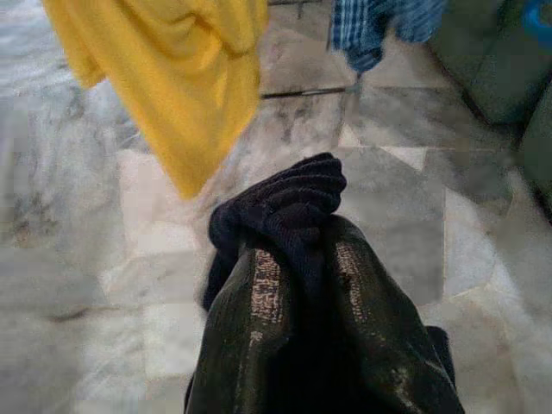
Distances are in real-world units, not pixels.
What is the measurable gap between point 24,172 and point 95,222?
1.016 ft

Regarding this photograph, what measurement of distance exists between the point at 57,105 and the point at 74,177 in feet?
1.21

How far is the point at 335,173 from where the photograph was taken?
0.322 ft

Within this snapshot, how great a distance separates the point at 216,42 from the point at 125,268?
55.2 cm

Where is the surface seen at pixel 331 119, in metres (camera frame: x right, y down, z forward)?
(0.170, -0.272, 1.089)

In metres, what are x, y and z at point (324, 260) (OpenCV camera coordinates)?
(0.010, 0.011, 0.071)

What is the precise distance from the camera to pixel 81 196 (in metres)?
0.94

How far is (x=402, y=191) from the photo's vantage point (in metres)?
0.92

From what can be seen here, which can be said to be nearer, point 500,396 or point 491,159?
point 500,396

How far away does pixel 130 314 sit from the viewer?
2.476ft

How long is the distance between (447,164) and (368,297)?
1024 millimetres

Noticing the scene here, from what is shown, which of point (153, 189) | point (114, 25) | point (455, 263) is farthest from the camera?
point (153, 189)

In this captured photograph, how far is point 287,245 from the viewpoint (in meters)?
0.07

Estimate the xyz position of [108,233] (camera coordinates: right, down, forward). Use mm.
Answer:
(-426, 69, 869)

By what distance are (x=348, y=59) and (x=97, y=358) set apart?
0.78 meters

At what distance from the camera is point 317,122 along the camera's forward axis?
3.552ft

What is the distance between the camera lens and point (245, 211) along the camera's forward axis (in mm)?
81

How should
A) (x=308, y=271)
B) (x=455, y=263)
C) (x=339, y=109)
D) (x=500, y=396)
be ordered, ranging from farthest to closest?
(x=339, y=109), (x=455, y=263), (x=500, y=396), (x=308, y=271)

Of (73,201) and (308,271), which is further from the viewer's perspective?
(73,201)

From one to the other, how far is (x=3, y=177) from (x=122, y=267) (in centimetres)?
50.2

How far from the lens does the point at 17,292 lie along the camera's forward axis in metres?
0.80

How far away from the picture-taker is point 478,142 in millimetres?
1011

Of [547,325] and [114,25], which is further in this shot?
[547,325]
